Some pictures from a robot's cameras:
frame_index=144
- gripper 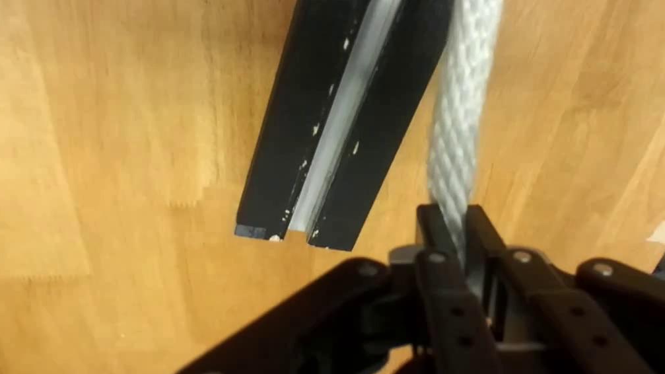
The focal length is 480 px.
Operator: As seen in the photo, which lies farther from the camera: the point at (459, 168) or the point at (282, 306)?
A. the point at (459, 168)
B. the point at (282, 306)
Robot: A
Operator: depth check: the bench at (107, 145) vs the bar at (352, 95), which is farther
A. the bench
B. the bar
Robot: A
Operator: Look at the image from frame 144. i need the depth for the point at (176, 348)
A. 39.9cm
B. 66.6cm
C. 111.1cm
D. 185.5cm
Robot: A
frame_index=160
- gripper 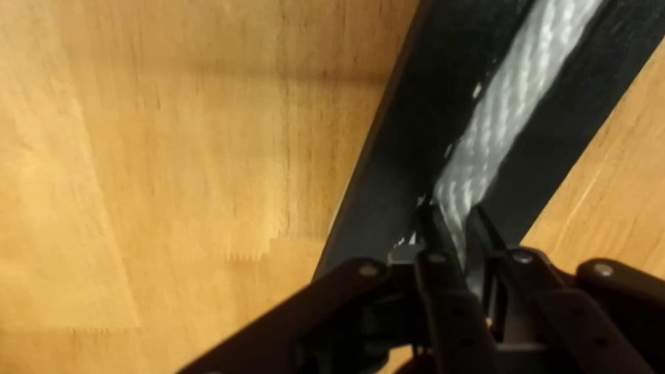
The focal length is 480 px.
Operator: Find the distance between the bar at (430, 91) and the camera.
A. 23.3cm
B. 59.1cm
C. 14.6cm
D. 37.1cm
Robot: C
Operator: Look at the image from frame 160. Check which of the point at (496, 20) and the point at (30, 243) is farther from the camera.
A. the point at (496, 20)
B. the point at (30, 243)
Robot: B
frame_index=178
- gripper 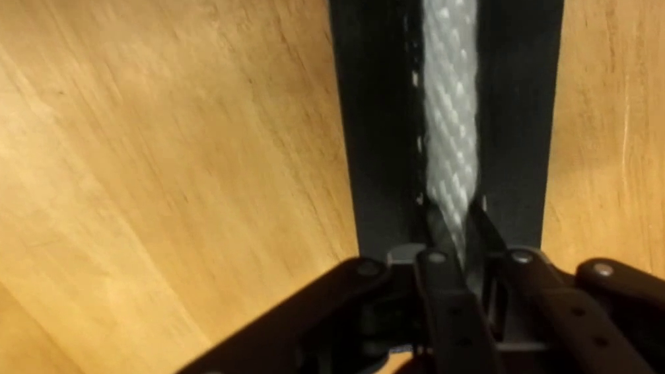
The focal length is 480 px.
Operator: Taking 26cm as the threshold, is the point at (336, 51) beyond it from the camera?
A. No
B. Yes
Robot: A
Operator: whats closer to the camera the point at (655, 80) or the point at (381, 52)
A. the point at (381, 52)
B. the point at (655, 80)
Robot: A
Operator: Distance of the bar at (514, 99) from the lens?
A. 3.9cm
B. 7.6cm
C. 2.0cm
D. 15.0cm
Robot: D
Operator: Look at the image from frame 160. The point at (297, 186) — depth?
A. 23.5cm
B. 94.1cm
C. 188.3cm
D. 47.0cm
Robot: A
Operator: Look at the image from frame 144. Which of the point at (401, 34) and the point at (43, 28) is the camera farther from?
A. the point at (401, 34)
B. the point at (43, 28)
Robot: B
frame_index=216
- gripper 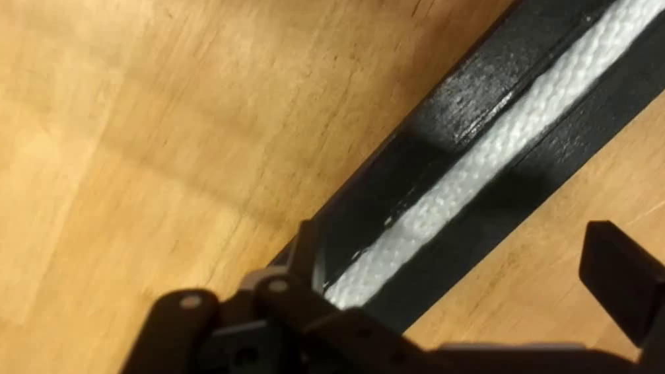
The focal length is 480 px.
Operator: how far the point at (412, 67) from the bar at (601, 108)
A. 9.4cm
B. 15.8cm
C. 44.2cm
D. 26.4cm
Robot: A
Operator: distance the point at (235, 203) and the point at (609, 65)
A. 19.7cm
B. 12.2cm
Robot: A
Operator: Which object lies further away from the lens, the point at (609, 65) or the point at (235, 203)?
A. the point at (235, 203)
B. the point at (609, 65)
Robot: A
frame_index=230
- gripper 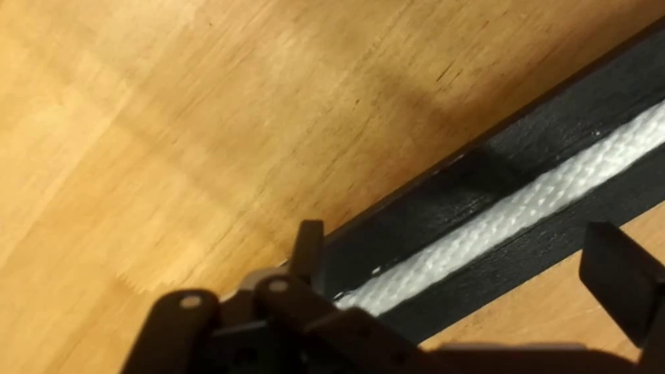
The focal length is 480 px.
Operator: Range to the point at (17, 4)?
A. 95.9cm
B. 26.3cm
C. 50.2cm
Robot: B
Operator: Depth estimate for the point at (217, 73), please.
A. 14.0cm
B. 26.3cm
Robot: B
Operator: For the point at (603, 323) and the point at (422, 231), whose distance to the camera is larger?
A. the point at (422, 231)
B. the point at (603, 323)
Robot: B
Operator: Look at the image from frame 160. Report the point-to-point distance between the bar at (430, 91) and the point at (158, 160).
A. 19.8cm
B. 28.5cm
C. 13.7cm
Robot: C
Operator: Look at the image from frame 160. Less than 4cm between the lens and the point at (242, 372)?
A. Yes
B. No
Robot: B
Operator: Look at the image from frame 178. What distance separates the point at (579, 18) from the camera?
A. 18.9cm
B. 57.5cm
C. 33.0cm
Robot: A
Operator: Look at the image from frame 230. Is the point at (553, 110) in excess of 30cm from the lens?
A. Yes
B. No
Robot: B
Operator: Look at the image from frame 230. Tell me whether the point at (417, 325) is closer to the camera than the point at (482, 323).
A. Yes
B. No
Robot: A
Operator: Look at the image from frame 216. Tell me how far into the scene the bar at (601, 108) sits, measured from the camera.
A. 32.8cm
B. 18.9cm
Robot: B
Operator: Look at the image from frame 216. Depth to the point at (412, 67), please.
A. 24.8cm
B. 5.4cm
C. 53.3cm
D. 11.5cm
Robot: A
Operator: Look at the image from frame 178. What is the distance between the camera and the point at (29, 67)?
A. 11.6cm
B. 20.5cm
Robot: B
